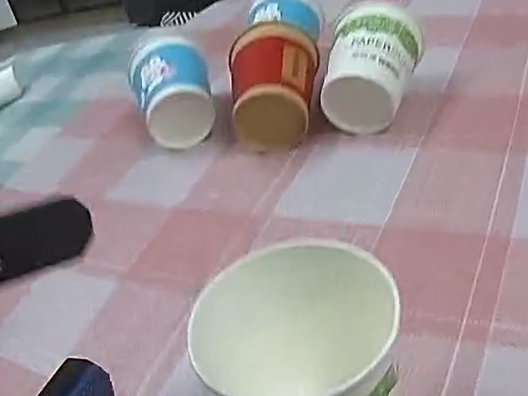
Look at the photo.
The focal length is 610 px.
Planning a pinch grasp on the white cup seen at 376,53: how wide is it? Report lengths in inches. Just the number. 2.3
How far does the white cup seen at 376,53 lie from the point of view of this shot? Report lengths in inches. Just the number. 16.3
